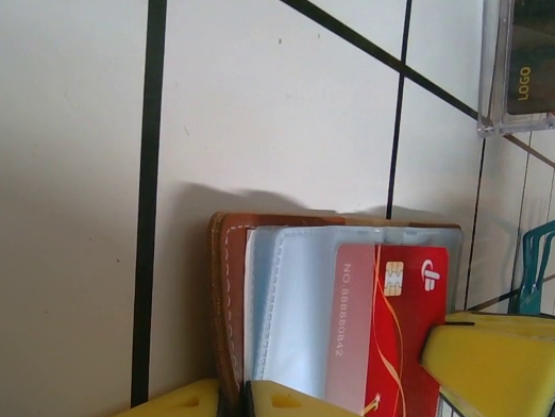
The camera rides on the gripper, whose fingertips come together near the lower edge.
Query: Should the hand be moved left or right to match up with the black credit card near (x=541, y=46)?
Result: right
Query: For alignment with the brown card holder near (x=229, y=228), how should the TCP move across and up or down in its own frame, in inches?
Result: left by 0.1 in, up by 1.5 in
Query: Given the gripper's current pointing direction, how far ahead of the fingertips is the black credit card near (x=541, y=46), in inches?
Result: ~5.9 in
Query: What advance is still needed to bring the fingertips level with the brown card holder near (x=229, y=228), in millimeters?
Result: ~9 mm
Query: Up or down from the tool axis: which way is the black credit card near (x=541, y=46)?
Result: up
